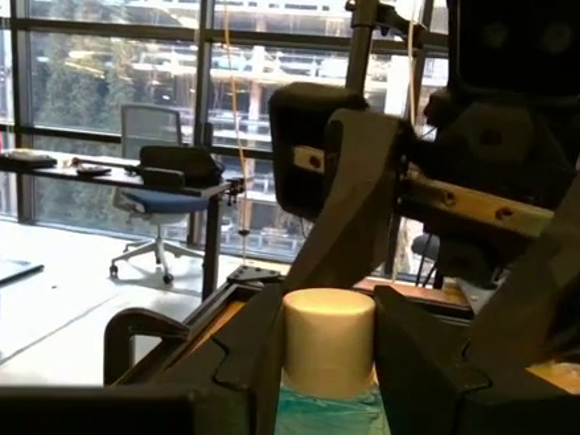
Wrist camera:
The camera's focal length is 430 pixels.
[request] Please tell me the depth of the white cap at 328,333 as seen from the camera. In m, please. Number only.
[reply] 0.09
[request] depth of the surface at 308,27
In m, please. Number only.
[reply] 3.08
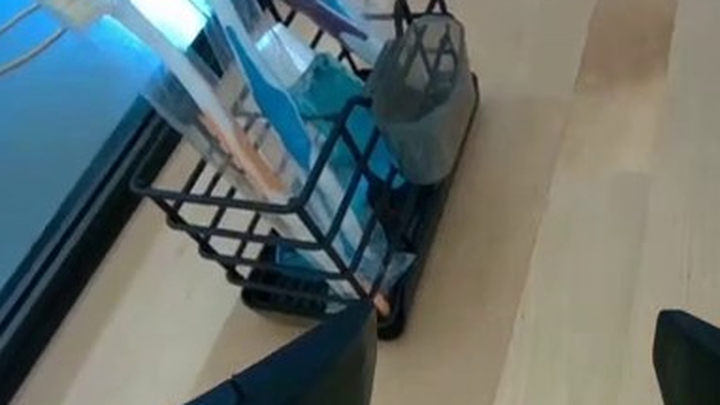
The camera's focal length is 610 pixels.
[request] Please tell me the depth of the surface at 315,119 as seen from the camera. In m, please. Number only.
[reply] 0.22
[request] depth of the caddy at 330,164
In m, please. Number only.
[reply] 0.22
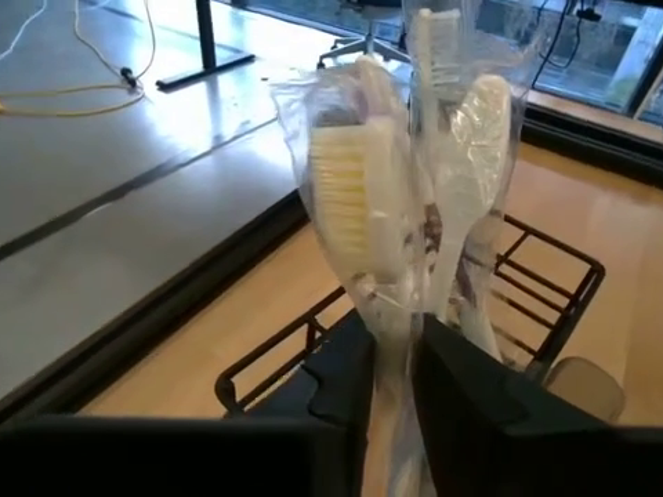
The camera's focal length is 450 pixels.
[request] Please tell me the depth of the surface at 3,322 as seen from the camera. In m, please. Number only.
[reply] 1.28
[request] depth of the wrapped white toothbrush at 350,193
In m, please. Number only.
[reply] 0.10
